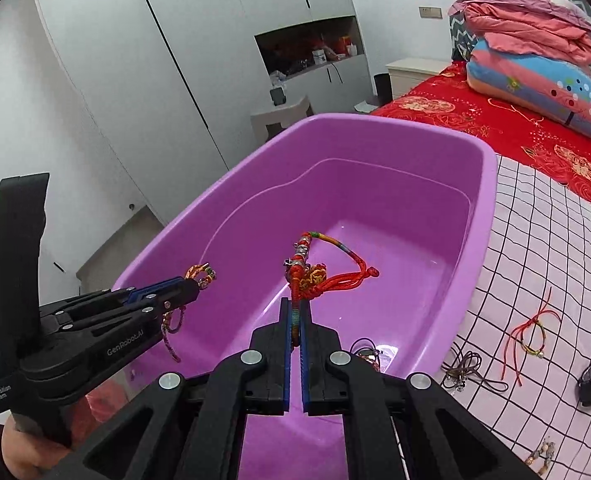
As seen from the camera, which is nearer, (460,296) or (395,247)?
(460,296)

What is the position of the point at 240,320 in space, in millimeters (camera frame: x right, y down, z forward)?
(-76, 111, 335)

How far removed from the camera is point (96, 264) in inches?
63.03

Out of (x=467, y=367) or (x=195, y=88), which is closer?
(x=467, y=367)

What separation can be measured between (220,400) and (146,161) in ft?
4.71

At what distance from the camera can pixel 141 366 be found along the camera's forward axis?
0.15 meters

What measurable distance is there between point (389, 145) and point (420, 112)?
1.815ft

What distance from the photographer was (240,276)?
318mm

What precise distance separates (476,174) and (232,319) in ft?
1.11

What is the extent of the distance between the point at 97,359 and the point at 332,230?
0.38 metres

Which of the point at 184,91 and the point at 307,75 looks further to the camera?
the point at 307,75

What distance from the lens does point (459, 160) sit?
224 mm

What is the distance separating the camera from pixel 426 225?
31.3 cm

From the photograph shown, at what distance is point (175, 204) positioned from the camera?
1.40 metres

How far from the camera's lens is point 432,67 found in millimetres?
1200

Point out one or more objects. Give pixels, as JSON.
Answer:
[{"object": "red knotted charm bracelet", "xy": [316, 275]}, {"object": "bed", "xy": [542, 230]}]

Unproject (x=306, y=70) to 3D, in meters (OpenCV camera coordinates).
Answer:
(0.079, -1.241, 1.579)

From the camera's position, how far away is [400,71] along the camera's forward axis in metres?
1.31
